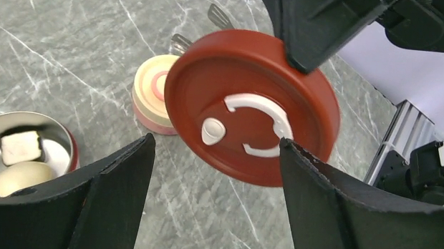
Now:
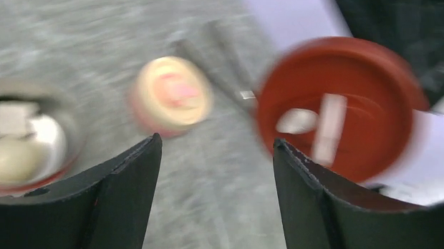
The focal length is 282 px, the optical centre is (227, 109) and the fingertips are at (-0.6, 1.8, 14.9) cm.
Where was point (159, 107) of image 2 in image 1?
[154, 107]
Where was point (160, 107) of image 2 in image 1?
[155, 107]
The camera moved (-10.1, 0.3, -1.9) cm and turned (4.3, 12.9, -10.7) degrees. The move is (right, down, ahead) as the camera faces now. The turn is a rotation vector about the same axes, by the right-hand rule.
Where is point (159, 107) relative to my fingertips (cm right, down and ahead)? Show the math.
Match in image 1: (154, 107)
Lens distortion: small
Without the rotation = (154, 107) rotated by (-4.3, -12.9, 10.7) degrees = (81, 108)
Disparity in x = 81 - 159 = -78 px
Pixels from centre = 81 - 227 = -146 px
Depth = (focal length * move right - pixels from centre * move ahead) / disparity = (282 * (-10.1) - (-146) * (-1.9)) / (-78) = (-2848.2 - 277.4) / (-78) = -3125.6 / (-78) = 40.1 cm
Right of the camera = (x - centre x) * depth / focal length = (159 - 227) * 40.1 / 282 = -9.7 cm
Down from the camera = (y - centre y) * depth / focal length = (107 - 109) * 40.1 / 282 = -0.3 cm
Offset = (right, down, depth) - fingertips = (-9.7, -0.3, 40.1) - (-0.6, 1.8, 14.9) = (-9.1, -2.1, 25.2) cm
Between the fingers? no
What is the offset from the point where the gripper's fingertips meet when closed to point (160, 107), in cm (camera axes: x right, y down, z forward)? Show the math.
Match in image 1: (155, 107)
Lens distortion: small
Without the rotation = (155, 107) rotated by (-4.3, -12.9, 10.7) degrees = (82, 108)
Disparity in x = 82 - 160 = -78 px
Pixels from centre = 82 - 227 = -145 px
Depth = (focal length * move right - pixels from centre * move ahead) / disparity = (282 * (-10.1) - (-145) * (-1.9)) / (-78) = (-2848.2 - 275.5) / (-78) = -3123.7 / (-78) = 40.0 cm
Right of the camera = (x - centre x) * depth / focal length = (160 - 227) * 40.0 / 282 = -9.5 cm
Down from the camera = (y - centre y) * depth / focal length = (107 - 109) * 40.0 / 282 = -0.3 cm
Offset = (right, down, depth) - fingertips = (-9.5, -0.3, 40.0) - (-0.6, 1.8, 14.9) = (-8.9, -2.1, 25.1) cm
Between the fingers? no
